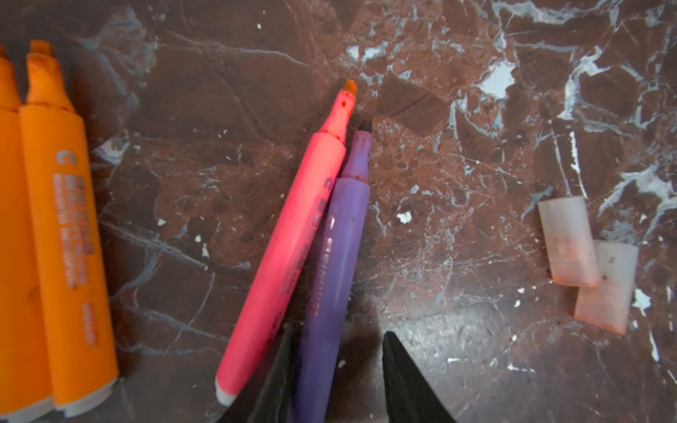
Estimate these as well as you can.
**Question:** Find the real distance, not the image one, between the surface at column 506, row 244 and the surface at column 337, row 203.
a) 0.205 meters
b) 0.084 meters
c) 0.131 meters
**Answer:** b

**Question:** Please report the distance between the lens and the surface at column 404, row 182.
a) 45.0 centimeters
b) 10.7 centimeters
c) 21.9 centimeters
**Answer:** b

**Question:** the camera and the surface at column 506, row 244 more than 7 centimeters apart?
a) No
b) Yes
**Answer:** b

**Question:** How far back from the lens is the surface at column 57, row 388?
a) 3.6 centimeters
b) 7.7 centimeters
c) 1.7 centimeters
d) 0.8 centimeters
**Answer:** b

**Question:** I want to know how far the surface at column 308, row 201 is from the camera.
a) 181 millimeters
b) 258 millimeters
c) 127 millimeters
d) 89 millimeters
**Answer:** d

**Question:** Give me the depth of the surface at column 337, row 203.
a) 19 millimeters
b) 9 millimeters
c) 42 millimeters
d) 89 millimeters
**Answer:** d

